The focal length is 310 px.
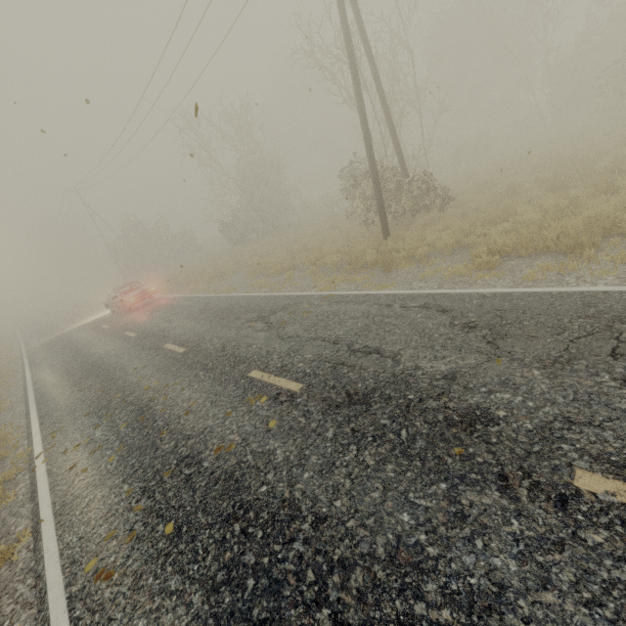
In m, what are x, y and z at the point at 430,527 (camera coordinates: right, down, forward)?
(1.00, 1.82, 2.65)

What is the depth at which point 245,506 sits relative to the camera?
139 inches

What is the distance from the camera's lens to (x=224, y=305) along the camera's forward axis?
1182cm

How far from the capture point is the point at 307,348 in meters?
6.28

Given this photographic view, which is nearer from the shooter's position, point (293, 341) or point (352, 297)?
point (293, 341)

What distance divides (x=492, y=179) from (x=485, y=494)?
14.9m

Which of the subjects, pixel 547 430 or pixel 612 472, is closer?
pixel 612 472

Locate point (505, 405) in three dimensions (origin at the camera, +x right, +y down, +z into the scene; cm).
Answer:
(212, 102, 345)

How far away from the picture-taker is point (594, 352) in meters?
3.68

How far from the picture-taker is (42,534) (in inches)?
177

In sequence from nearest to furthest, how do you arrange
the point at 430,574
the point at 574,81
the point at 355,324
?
the point at 430,574 → the point at 355,324 → the point at 574,81

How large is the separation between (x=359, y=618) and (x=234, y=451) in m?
2.55

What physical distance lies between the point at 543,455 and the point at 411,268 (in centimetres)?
664

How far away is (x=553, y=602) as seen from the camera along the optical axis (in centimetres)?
202

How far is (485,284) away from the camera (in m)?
6.52

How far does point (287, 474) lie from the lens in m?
3.69

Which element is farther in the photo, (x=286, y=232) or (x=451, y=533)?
(x=286, y=232)

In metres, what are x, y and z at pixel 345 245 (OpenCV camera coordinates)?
(1.47, -3.05, 14.05)

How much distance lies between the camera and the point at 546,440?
294cm

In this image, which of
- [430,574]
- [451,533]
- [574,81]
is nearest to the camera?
[430,574]

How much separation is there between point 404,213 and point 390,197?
0.94 m
